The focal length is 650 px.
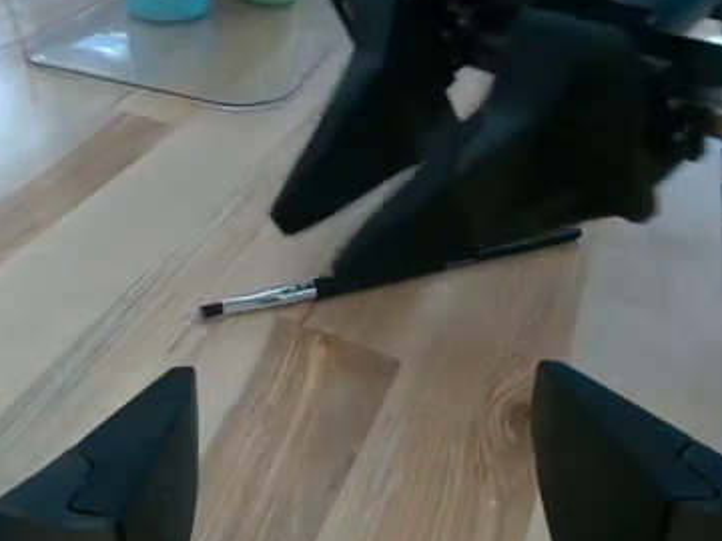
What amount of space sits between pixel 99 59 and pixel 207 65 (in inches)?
2.18

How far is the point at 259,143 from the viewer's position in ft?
0.91

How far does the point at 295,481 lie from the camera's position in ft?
0.51

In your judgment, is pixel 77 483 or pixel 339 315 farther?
pixel 339 315

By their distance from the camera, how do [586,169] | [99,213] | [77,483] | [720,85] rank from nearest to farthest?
1. [77,483]
2. [720,85]
3. [586,169]
4. [99,213]

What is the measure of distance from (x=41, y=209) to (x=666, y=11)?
203mm

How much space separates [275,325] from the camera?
196 millimetres

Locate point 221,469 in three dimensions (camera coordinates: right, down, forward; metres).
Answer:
(-0.034, 0.049, 0.156)

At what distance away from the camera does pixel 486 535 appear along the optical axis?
0.15 meters

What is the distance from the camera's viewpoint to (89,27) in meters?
0.35

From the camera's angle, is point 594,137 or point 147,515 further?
point 594,137

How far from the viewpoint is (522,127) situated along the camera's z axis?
16.0cm

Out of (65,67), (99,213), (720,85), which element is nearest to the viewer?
(720,85)

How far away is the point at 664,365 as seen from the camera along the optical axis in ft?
0.66

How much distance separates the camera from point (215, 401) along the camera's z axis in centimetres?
17.1

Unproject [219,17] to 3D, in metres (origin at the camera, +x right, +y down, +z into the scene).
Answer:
(-0.084, -0.150, 0.380)

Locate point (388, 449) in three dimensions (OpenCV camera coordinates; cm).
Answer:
(0.7, 4.6, 16.7)

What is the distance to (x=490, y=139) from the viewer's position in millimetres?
161

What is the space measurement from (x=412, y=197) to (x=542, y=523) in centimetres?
8.5

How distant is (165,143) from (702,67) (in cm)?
19.8

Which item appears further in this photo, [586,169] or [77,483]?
[586,169]

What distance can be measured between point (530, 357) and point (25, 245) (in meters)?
0.17

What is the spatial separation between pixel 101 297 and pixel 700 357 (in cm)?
18.5
